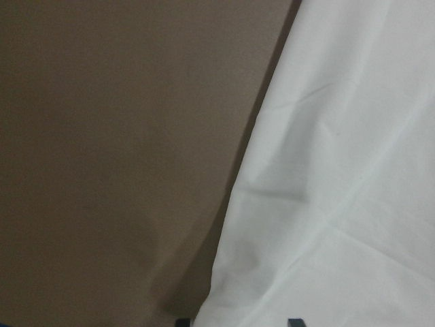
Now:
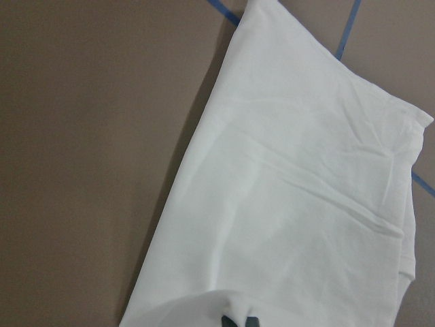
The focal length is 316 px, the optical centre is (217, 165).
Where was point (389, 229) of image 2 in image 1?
out of view
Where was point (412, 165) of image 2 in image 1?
out of view
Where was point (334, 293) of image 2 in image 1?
out of view
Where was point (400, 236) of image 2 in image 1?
out of view
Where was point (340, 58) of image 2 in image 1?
out of view
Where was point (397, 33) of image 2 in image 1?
out of view
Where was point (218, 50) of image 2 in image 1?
out of view
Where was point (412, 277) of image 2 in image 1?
out of view
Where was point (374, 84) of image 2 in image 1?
out of view
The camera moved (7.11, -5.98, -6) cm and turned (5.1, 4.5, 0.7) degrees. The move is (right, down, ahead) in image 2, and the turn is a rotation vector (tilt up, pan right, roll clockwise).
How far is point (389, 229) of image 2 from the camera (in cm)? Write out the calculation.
Match in image 1: out of view, so can't triangulate
Depth ≈ 41.5 cm
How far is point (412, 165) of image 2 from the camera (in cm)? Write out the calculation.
Match in image 1: out of view, so can't triangulate
Depth ≈ 44.9 cm
